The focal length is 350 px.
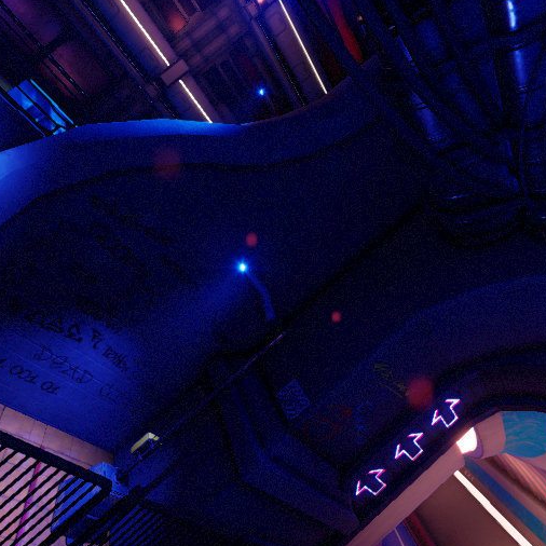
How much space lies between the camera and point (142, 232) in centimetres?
773

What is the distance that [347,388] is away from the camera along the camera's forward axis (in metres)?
7.48

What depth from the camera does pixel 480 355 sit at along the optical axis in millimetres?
8231

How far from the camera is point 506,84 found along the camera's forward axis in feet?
17.6

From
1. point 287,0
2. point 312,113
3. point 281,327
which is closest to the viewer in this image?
point 312,113

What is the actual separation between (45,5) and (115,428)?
43.9ft

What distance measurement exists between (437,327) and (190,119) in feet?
37.6

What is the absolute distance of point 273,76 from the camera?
48.8 feet

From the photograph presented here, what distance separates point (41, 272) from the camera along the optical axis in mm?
7379

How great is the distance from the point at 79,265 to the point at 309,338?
545 centimetres

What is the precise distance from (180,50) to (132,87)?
87.8 inches

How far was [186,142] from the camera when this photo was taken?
706cm

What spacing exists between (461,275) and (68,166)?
26.7 feet

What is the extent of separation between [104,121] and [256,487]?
43.3ft

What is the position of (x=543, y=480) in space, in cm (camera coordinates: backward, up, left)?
(-2396, -1568, -2040)

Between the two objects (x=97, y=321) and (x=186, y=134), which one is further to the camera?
(x=97, y=321)

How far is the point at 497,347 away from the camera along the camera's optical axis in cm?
804

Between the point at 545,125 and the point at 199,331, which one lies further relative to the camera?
the point at 199,331

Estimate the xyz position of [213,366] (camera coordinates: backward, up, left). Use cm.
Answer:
(-921, -248, 155)

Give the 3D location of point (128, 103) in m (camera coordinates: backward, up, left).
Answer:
(-13.30, 6.18, 5.19)

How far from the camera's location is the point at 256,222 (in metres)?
8.51

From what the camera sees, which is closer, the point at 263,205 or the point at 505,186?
the point at 505,186

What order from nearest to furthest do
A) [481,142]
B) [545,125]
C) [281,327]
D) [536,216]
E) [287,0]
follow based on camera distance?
1. [545,125]
2. [481,142]
3. [536,216]
4. [281,327]
5. [287,0]
